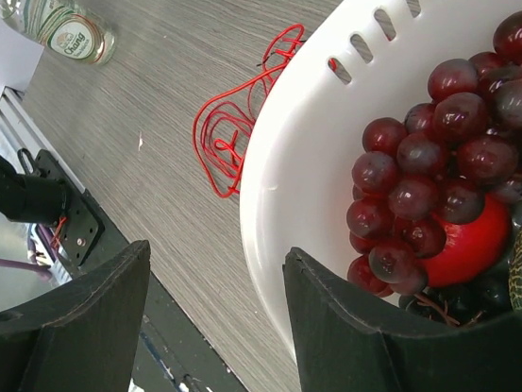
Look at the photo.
The forward offset of the white basket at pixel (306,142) from the gripper's fingertips along the gripper's pointing direction is 4.6 cm.
The lateral move that lines the hand up with the white basket is 4.0 cm to the right.
Relative to the end effector, the small bottle at pixel (42,13) falls on the left.
